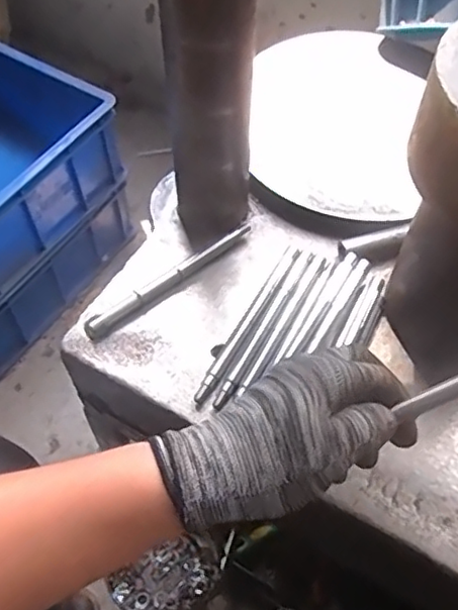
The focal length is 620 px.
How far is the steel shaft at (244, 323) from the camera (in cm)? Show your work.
Opposite edges: (298, 251), (194, 400)
True size ≈ 14.7 cm
Size in the image = √((298 − 194)² + (400 − 251)²) = 182 px
Distance from the camera = focal length × true size ÷ size in the image = 620 × 14.7 ÷ 182 = 50.1 cm
